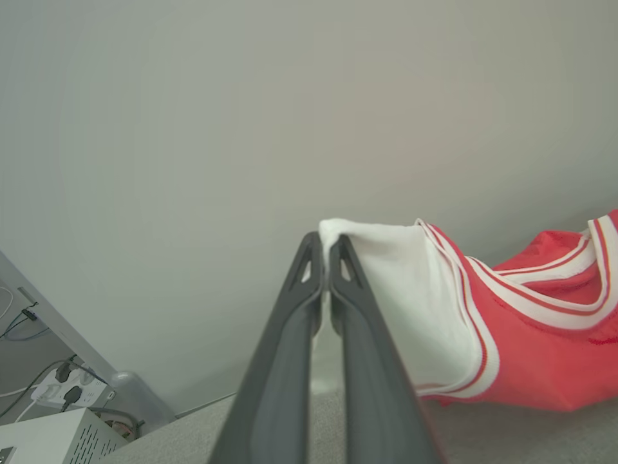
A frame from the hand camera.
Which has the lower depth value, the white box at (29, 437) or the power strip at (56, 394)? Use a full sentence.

Of the white box at (29, 437) and the power strip at (56, 394), the lower depth value goes to the white box.

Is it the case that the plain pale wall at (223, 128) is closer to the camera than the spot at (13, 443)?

yes

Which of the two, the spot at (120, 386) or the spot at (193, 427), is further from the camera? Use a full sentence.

Seen from the camera, of the spot at (120, 386) and the spot at (193, 427) the further one is the spot at (120, 386).

